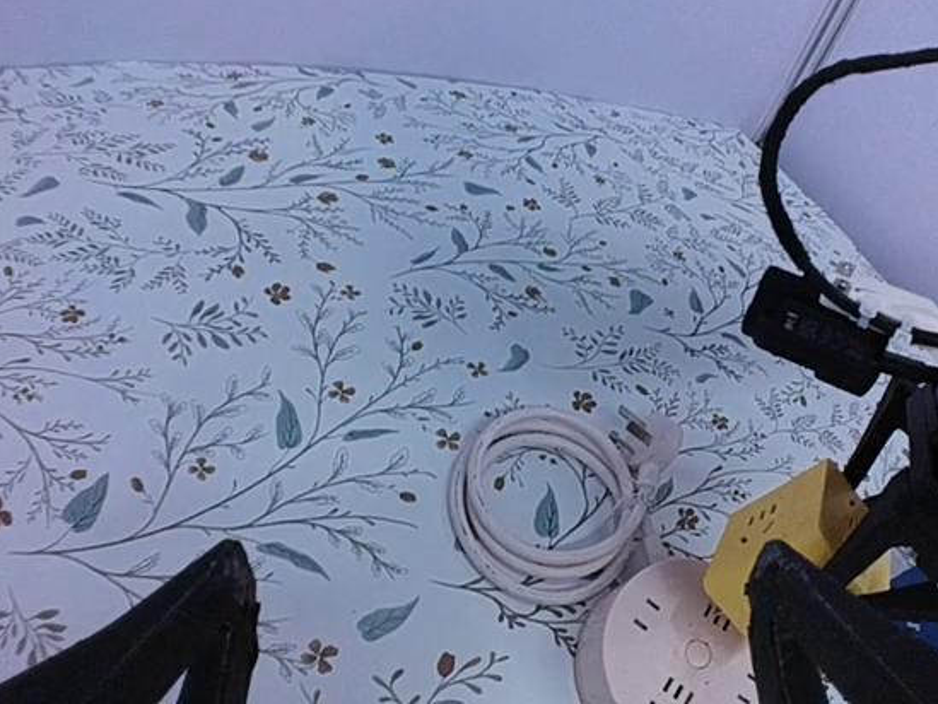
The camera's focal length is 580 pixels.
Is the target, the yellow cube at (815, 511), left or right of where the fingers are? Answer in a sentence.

Horizontally, the yellow cube at (815, 511) is offset from the gripper to the right.

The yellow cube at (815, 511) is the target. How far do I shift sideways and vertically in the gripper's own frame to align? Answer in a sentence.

Aligning the claw with the yellow cube at (815, 511) in the end effector's frame takes 122 mm to the right and 74 mm down.

